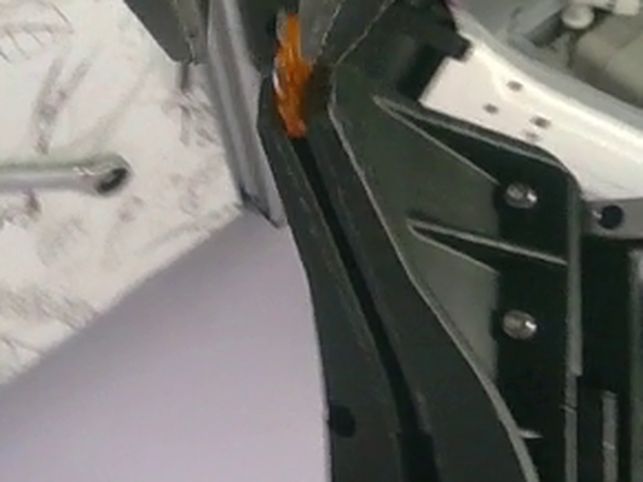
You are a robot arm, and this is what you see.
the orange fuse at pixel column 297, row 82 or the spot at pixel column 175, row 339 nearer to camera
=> the orange fuse at pixel column 297, row 82
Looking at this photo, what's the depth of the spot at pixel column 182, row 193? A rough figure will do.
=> 27in from the camera.
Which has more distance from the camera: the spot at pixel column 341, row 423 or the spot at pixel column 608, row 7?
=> Looks like the spot at pixel column 608, row 7.
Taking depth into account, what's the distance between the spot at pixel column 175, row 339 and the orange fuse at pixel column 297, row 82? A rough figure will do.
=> Around 25in.
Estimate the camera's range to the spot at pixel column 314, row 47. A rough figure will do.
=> Its depth is about 5in.
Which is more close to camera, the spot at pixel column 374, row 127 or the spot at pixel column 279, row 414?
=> The spot at pixel column 374, row 127.
